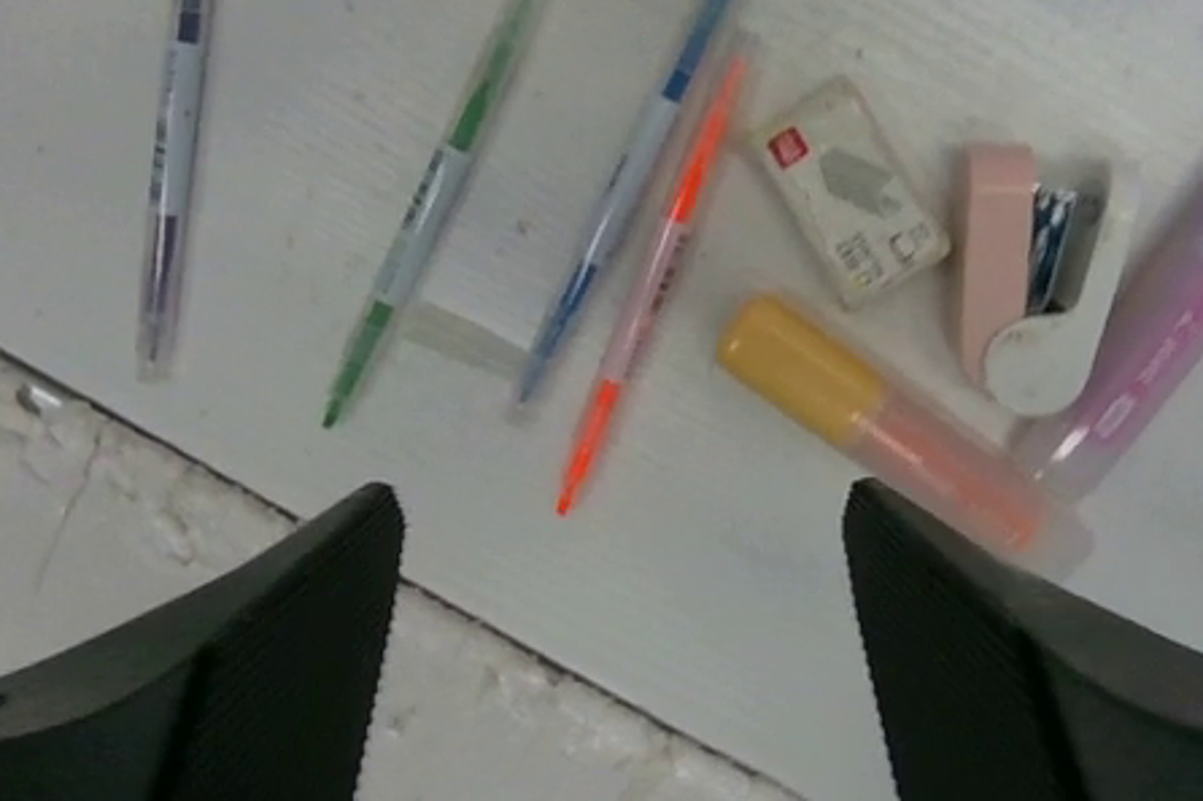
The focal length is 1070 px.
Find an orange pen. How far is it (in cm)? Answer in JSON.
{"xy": [648, 298], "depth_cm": 28.7}
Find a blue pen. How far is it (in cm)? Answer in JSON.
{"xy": [613, 217], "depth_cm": 28.3}
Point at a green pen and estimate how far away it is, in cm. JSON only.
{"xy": [451, 163], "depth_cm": 28.7}
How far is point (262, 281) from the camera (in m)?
0.31
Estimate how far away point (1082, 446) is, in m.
0.28
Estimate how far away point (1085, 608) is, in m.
0.09
